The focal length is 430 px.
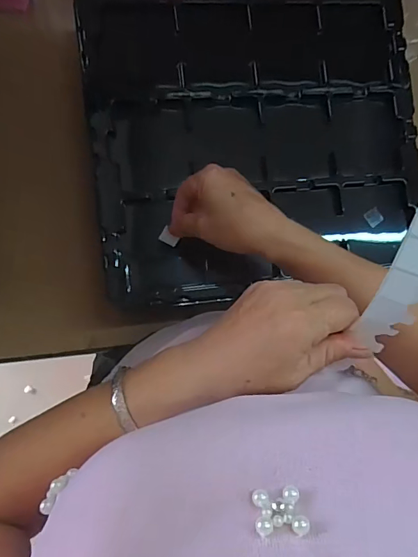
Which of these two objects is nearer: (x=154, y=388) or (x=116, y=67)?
(x=154, y=388)

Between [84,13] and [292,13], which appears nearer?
[84,13]

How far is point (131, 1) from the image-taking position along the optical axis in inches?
18.16

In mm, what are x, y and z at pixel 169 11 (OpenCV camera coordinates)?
(-42, -286, 471)

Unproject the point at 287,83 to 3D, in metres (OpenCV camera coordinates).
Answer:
(0.088, -0.220, 0.491)

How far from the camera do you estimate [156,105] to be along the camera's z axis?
473mm

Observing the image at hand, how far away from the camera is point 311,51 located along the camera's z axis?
49.9cm

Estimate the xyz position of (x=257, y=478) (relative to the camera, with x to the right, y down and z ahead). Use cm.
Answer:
(2.4, 9.8, 20.9)

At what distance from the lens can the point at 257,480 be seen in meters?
0.21

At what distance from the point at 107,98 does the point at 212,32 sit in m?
0.14

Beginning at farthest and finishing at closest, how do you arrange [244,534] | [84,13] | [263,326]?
[84,13] → [263,326] → [244,534]

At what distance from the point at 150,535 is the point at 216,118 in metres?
0.42

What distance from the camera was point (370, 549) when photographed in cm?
17.3

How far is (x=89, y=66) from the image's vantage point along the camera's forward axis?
45.7 centimetres

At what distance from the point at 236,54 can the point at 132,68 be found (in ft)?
0.38

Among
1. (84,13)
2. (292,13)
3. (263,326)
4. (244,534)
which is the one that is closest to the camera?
(244,534)

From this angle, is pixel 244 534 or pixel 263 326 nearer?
pixel 244 534

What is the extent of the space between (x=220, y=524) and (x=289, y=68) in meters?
0.47

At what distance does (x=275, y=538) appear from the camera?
0.601 feet

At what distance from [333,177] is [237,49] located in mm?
177

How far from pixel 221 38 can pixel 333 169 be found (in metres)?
0.19

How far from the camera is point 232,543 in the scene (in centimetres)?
18.1

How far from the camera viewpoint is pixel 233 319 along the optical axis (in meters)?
0.29
